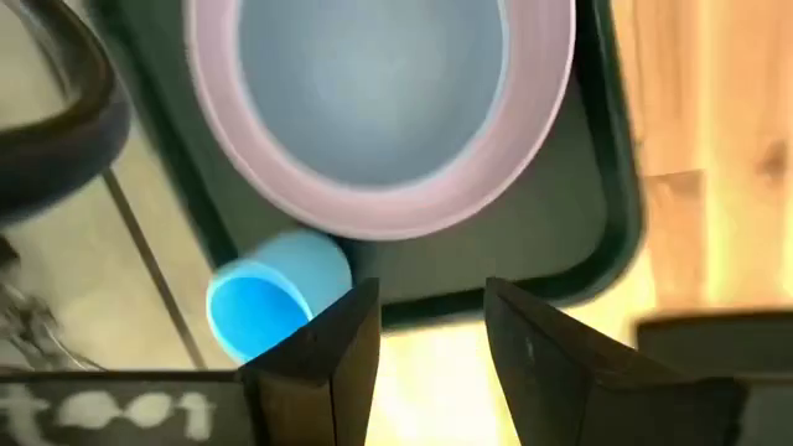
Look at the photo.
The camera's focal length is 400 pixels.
Input: tool tip to the light blue cup at x=259, y=304, distance please
Give it in inches.
Output: About 9.1 inches.
